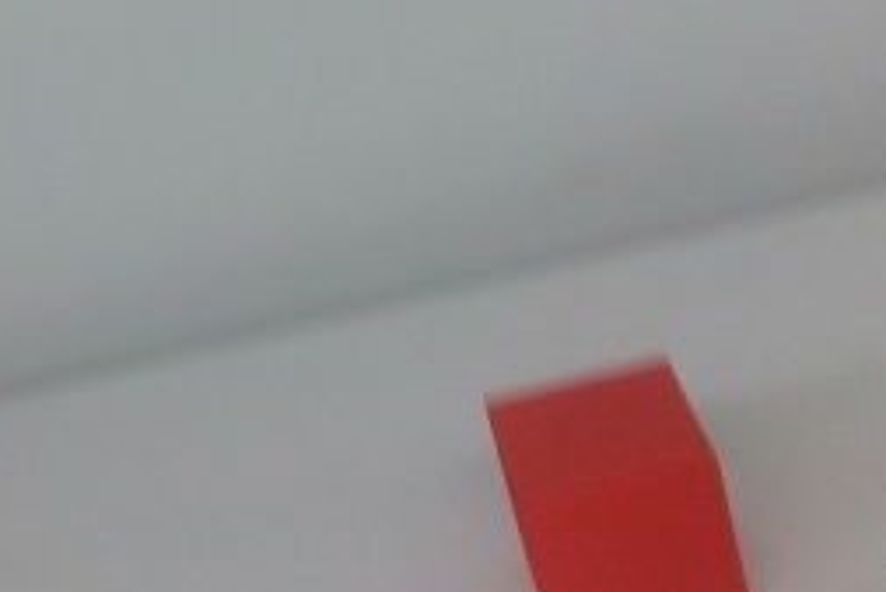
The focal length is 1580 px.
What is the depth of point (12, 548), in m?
0.509
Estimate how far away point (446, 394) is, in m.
0.520
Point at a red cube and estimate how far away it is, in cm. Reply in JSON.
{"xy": [625, 506], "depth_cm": 38.0}
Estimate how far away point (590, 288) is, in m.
0.561
